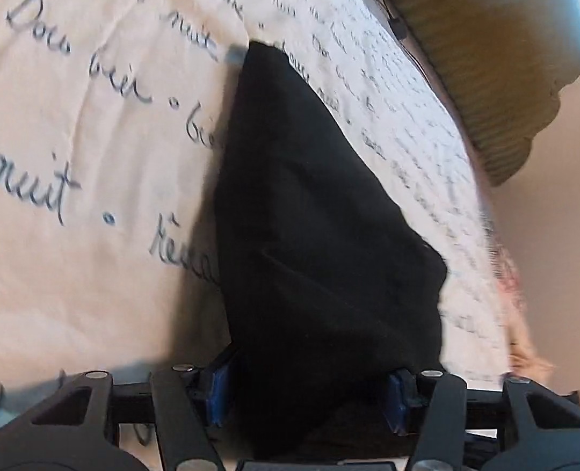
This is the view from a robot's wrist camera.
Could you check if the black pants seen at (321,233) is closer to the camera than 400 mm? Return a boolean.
True
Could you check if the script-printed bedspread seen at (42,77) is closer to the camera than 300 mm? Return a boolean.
True
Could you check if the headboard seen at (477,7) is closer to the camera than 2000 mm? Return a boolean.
True
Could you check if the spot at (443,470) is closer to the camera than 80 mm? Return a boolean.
True
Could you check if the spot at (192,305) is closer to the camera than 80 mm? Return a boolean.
False
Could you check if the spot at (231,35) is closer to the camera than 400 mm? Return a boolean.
True
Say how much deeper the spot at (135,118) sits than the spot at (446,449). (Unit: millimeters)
83 mm.
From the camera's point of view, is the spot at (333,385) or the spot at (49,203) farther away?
The spot at (333,385).
